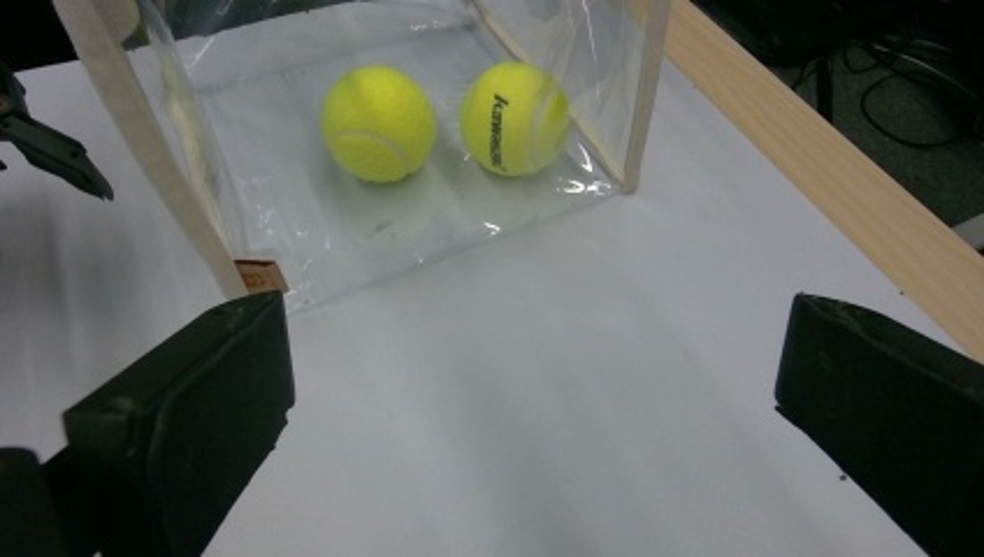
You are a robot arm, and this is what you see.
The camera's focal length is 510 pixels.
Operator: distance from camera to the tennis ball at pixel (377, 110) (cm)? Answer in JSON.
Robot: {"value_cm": 27.5}
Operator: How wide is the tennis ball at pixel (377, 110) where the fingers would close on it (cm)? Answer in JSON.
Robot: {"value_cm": 6.4}
